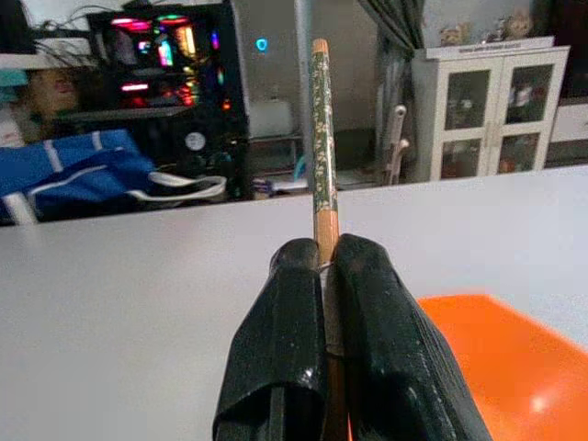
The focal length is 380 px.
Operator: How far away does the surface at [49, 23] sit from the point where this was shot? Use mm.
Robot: approximately 1036mm
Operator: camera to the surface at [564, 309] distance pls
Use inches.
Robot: approximately 13.8in
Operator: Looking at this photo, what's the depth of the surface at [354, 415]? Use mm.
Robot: approximately 64mm
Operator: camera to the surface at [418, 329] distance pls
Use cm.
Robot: approximately 6.4cm
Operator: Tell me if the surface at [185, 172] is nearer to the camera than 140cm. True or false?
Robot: true
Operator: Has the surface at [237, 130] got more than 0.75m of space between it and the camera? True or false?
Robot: true
